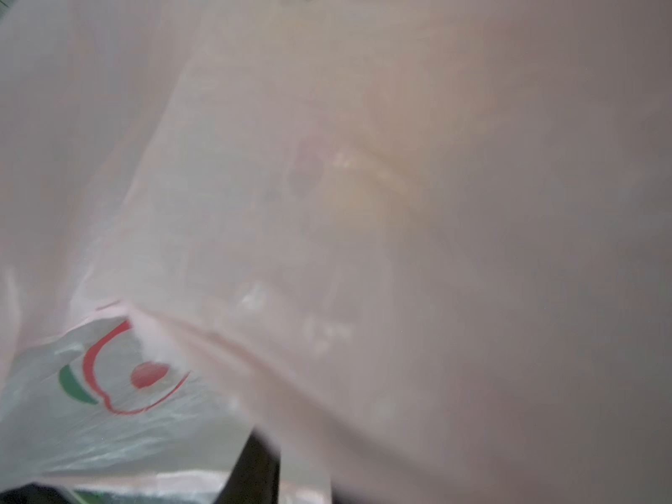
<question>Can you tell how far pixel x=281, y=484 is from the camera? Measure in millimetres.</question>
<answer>128</answer>
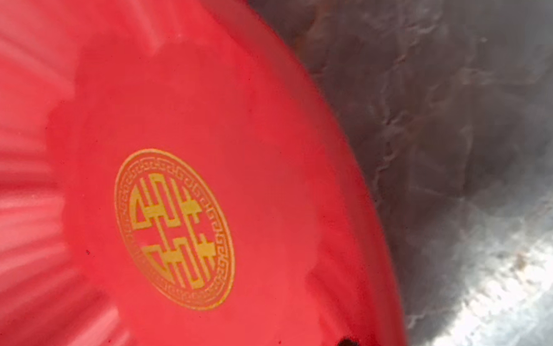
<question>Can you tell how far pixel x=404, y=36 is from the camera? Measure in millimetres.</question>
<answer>105</answer>
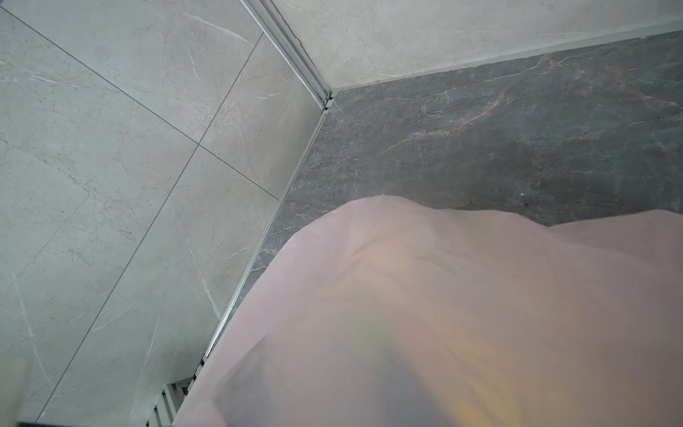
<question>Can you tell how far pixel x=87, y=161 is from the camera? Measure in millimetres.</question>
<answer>364</answer>
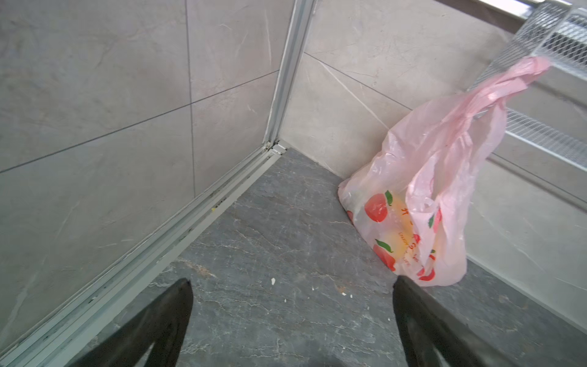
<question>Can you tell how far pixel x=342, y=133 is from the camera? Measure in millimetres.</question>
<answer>549</answer>
